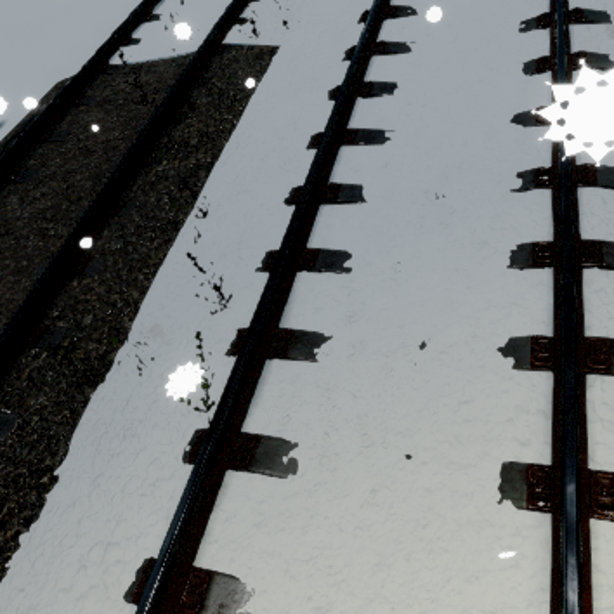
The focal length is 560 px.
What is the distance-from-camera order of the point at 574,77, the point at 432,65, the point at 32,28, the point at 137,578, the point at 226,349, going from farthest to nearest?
the point at 32,28 > the point at 432,65 > the point at 574,77 > the point at 226,349 > the point at 137,578

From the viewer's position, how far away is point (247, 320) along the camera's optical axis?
4330 millimetres

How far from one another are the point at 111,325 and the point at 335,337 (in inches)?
85.6

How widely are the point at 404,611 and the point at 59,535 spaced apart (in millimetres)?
2330

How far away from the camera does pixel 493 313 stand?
11.8 feet

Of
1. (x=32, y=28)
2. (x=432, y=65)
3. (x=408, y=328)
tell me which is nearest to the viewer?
(x=408, y=328)

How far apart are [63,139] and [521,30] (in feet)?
19.3

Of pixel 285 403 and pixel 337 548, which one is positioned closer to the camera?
pixel 337 548

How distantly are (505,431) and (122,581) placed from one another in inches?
93.4

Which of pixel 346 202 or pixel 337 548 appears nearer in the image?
pixel 337 548

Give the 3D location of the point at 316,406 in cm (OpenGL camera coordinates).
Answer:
(8, -64, -368)

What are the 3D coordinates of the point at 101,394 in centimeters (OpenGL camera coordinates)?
(-159, -67, -456)

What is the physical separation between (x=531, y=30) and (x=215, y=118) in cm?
368

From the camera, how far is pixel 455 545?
2.88 meters

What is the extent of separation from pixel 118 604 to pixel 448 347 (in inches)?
96.3

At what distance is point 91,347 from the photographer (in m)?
4.92

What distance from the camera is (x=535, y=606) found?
8.53ft

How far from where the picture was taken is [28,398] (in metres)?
4.74

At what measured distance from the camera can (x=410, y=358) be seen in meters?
3.66

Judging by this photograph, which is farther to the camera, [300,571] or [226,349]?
[226,349]

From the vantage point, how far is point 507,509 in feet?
9.44

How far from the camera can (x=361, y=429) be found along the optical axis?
3480 millimetres

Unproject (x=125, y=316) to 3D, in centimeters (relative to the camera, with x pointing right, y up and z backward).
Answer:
(-157, -6, -506)
